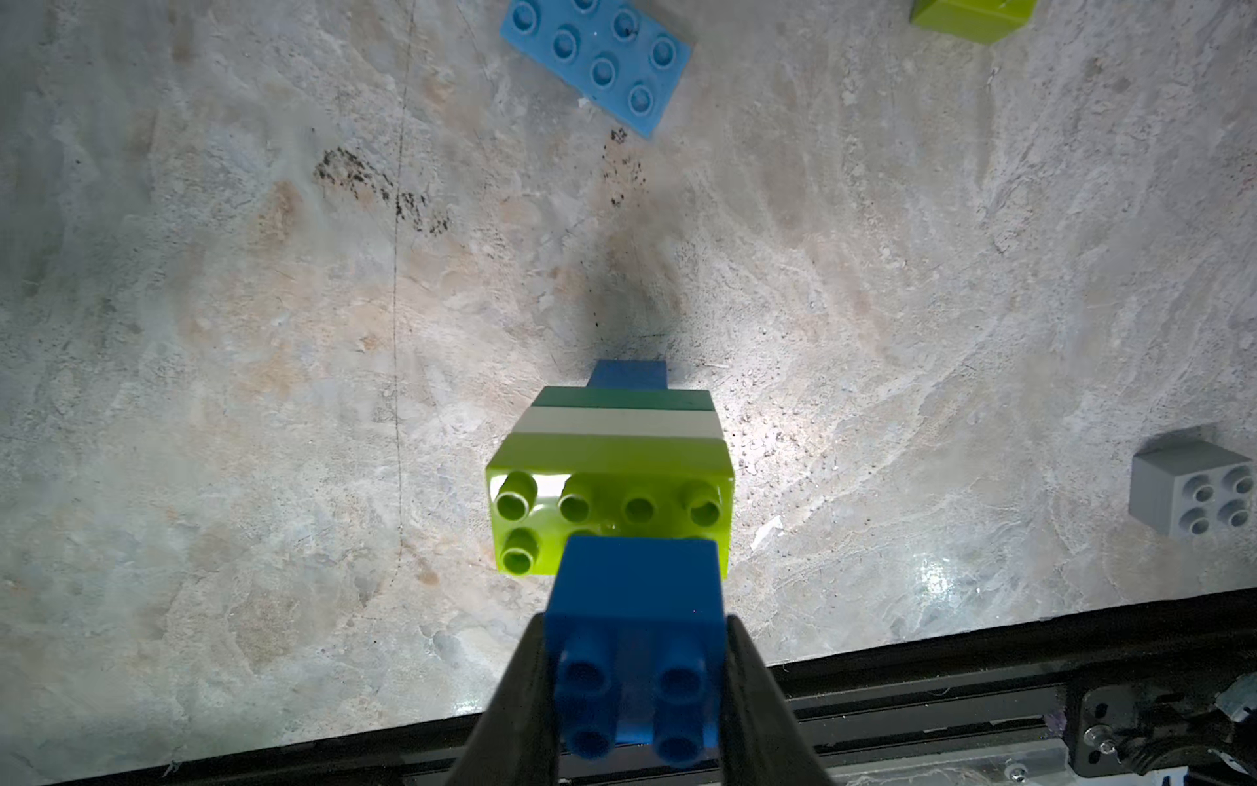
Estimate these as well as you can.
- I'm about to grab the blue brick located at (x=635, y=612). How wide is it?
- Around 3.1 centimeters, I'd say.
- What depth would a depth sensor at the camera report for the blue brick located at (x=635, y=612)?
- It's about 7.6 centimeters away.
